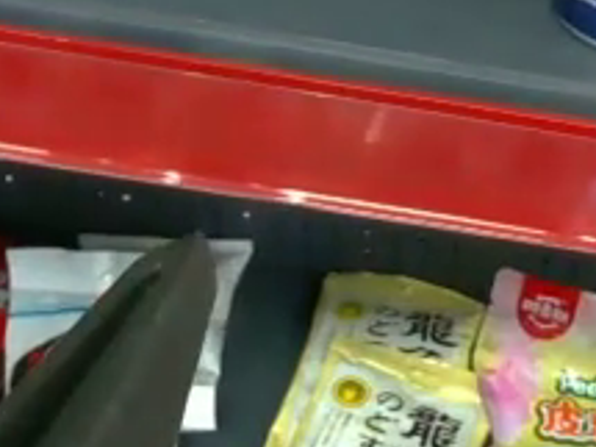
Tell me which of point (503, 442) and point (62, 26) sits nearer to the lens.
point (62, 26)
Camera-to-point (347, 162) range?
around 283 mm
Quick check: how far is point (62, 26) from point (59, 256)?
around 439 mm
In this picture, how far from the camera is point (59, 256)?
around 717 mm
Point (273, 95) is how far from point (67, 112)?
around 64 mm
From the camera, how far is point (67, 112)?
around 300 mm
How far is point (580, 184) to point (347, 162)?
around 71 mm
